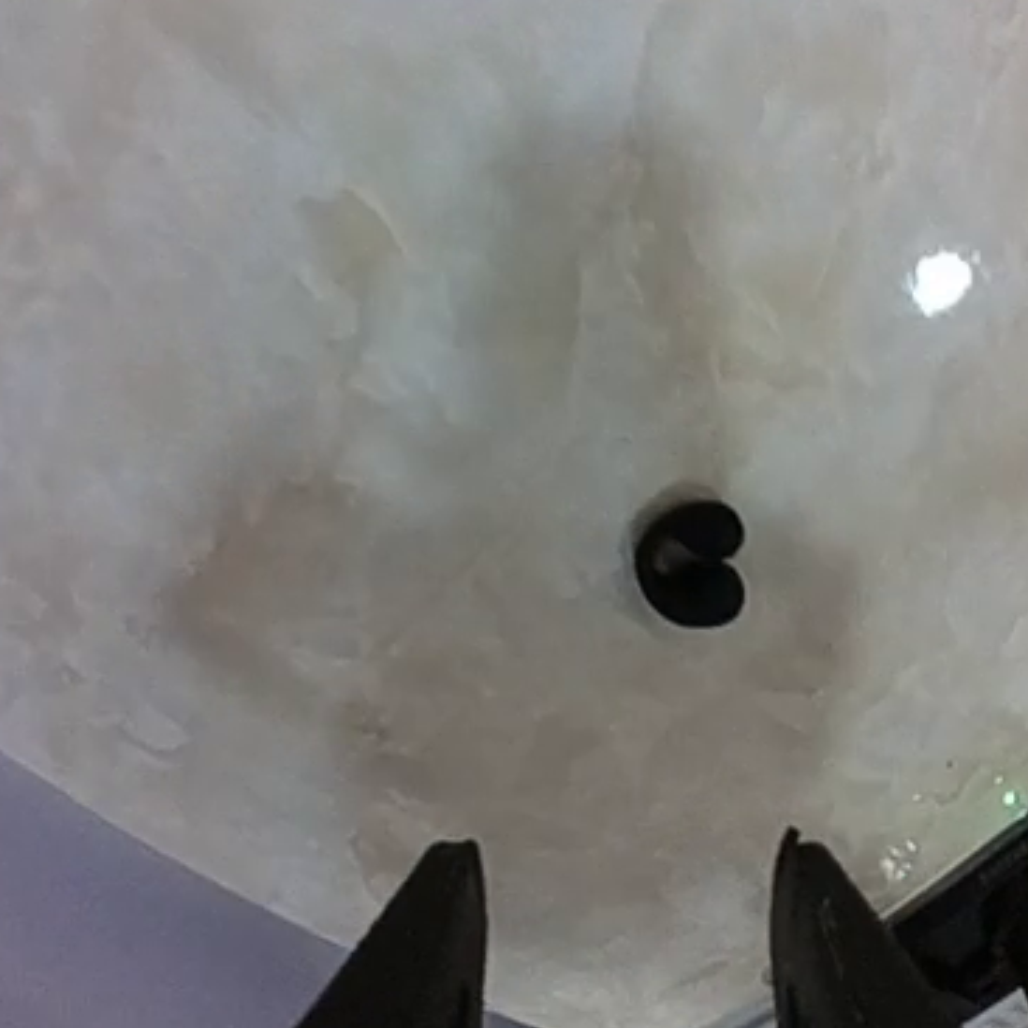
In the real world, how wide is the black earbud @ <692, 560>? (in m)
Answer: 0.020 m
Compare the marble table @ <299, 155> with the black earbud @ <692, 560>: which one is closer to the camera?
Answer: The marble table
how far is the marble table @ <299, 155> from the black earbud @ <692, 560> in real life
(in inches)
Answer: 4.3 in
